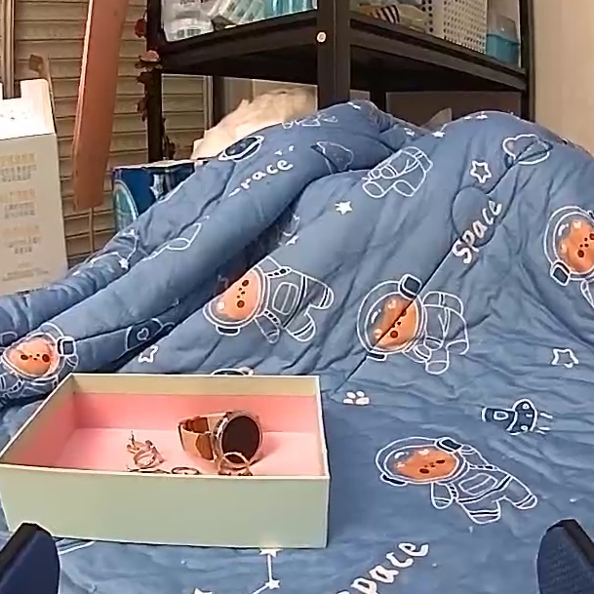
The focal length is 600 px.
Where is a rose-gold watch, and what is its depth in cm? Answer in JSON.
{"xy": [229, 443], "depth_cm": 40.9}
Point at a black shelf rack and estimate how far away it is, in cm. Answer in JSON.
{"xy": [337, 51], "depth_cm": 79.9}
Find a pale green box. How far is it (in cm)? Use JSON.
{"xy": [278, 513], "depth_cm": 32.4}
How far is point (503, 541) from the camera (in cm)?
32.6
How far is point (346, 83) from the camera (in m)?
0.83
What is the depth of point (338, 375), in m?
0.54
